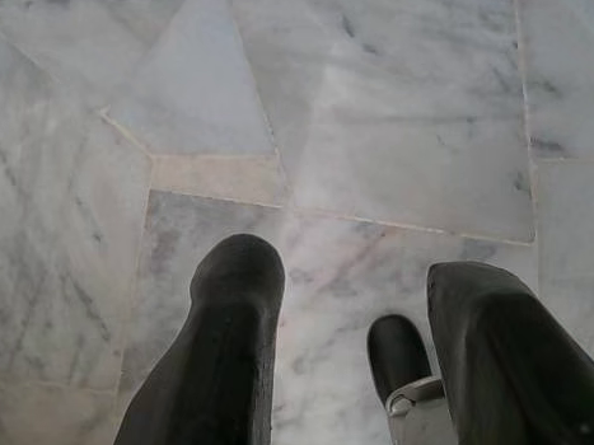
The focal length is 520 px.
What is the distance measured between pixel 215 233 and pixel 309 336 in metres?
0.18

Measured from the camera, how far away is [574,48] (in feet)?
2.04

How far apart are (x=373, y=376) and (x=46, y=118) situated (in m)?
0.55

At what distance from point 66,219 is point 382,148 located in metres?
0.43

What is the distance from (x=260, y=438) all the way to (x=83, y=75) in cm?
73.6

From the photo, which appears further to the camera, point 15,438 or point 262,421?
point 15,438

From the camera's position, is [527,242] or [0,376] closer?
[527,242]

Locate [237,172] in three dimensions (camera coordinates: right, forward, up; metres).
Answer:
(-0.076, 0.670, 0.064)

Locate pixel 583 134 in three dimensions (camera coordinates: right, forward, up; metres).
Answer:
(0.345, 0.612, 0.107)

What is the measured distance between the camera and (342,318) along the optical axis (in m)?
0.64

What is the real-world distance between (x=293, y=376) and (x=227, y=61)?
41.3 centimetres

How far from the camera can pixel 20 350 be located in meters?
0.70

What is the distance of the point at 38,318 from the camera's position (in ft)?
2.29

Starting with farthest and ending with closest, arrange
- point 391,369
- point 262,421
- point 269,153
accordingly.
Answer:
point 269,153 → point 391,369 → point 262,421

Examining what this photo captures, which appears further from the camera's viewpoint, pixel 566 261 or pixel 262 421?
pixel 566 261

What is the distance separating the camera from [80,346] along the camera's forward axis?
68.8 cm

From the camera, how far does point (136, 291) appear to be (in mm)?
680

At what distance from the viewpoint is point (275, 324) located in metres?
0.09

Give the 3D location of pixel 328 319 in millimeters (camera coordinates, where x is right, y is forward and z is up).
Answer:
(39, 639, -122)

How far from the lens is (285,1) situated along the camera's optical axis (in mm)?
678

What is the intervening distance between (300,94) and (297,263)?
0.21 meters

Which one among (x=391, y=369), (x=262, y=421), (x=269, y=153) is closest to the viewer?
(x=262, y=421)

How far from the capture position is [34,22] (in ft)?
2.38
